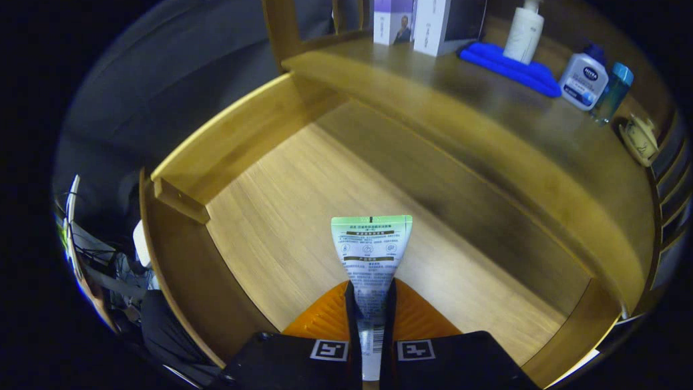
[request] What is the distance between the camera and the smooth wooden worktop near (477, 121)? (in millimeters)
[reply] 132
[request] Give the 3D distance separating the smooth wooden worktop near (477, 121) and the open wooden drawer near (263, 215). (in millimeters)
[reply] 233
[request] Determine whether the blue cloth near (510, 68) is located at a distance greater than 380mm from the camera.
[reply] No.
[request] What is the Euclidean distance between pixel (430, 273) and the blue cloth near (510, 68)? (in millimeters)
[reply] 283
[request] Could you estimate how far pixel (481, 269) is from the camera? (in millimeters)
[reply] 167
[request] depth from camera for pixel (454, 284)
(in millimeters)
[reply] 167
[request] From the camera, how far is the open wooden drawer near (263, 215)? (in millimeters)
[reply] 236
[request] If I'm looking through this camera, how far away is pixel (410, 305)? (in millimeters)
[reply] 96
